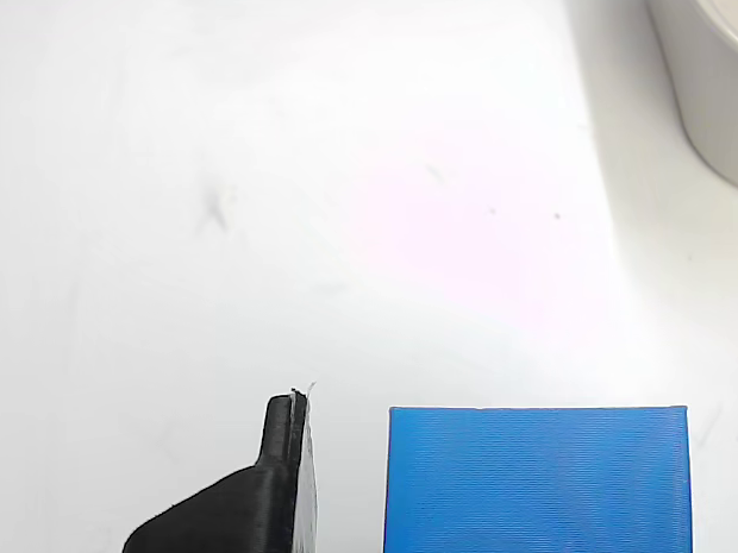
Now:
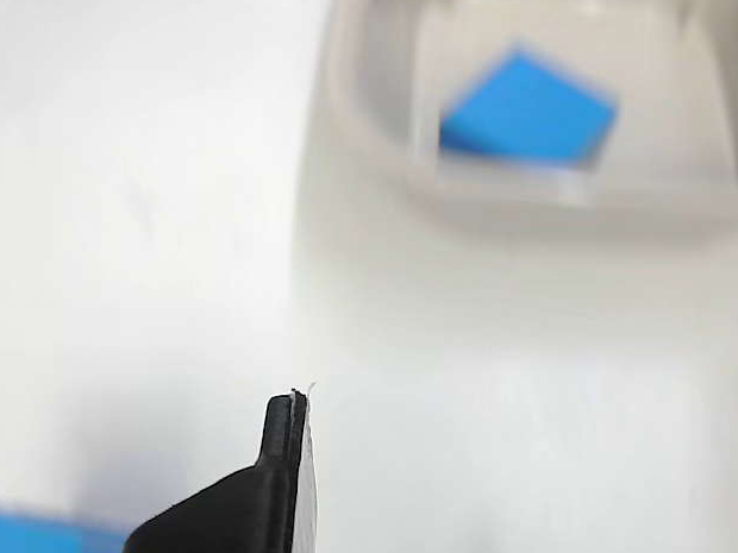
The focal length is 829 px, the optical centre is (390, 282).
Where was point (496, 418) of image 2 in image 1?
out of view
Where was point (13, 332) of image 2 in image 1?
[267, 278]
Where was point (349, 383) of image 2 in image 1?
[668, 294]
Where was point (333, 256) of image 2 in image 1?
[621, 181]
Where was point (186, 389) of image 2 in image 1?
[504, 316]
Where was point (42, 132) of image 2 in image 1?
[260, 78]
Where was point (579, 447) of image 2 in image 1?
out of view
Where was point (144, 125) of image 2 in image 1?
[387, 69]
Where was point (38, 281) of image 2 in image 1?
[292, 222]
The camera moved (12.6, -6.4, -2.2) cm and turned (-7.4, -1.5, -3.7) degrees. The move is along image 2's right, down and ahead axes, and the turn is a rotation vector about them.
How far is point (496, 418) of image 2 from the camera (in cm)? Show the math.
Same point in image 1: out of view, so can't triangulate
Depth by eye ≈ 30.1 cm
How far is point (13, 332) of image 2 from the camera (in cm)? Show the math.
Same point in image 1: (267, 278)
Lens distortion: too large to triangulate
Depth by eye ≈ 31.7 cm
